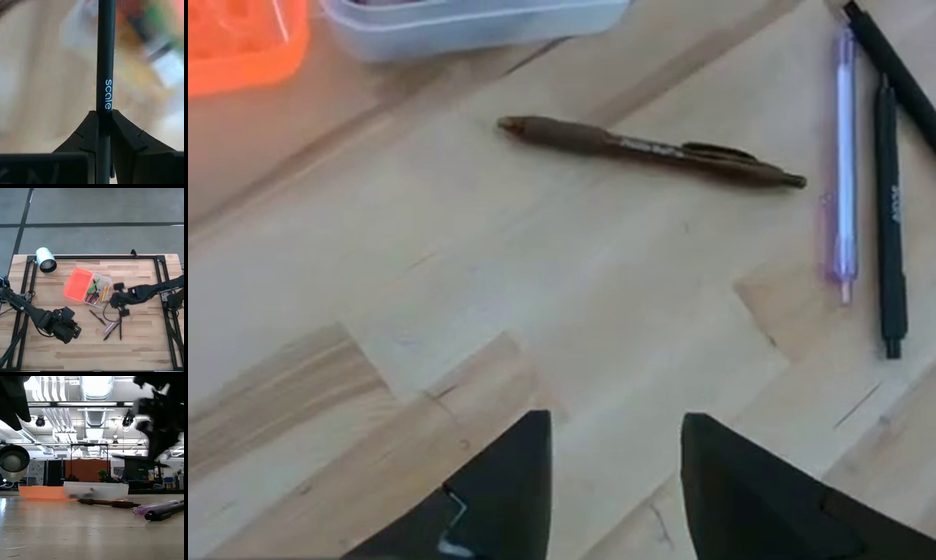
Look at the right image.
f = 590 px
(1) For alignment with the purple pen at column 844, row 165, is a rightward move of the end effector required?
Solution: Yep
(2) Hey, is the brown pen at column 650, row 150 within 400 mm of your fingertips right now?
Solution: Yep
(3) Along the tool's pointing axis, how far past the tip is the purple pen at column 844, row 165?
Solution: 202 mm
